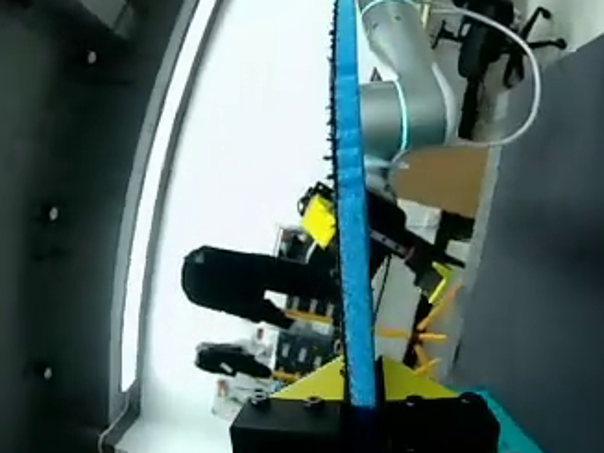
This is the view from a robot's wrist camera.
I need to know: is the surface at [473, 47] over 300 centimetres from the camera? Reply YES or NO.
NO

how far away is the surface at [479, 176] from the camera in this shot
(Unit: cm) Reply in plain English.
Around 224 centimetres.

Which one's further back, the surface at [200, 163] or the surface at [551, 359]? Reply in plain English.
The surface at [200, 163], it's more distant.

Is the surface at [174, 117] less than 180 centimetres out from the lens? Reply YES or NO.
NO

